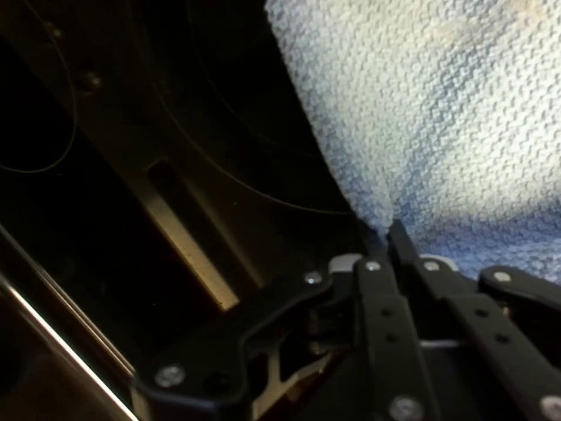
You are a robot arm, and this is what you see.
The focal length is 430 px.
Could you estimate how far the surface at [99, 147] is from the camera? That's 49.7cm.
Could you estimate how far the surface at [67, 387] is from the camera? That's 44.0cm.
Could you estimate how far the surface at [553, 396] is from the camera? That's 6.9cm.
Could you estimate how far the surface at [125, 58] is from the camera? That's 56.3cm.
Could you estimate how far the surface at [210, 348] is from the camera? That's 9.5cm.
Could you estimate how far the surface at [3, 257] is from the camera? That's 40.7cm.
